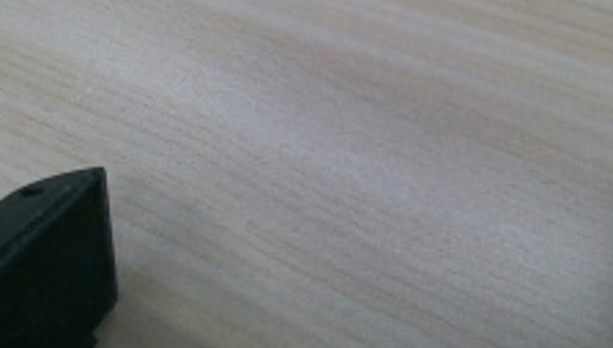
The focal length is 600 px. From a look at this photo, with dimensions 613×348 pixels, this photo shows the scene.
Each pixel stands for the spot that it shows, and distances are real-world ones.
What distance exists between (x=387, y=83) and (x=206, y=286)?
0.167 ft

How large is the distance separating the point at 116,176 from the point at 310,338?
0.047 metres

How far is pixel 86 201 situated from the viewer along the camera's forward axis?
0.078m

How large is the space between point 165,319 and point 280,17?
0.063m

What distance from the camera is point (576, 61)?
116 millimetres

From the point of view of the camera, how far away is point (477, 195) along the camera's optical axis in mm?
107

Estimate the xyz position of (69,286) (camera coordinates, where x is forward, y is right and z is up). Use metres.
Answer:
(0.076, -0.029, -0.014)

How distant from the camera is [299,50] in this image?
12.0 centimetres

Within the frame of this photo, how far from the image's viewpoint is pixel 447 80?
0.116m

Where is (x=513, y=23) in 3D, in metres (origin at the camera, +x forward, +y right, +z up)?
(0.120, 0.043, 0.031)

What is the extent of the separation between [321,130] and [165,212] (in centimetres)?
3.2

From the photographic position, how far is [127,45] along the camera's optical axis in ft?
0.405

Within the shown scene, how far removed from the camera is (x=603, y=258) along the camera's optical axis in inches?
3.97

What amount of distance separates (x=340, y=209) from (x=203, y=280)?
27 millimetres

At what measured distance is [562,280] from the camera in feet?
0.328

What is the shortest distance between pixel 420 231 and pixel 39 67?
8.3 cm

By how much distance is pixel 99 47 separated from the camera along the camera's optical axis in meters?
0.124

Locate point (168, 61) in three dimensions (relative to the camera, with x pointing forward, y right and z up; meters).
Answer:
(0.121, -0.028, 0.023)
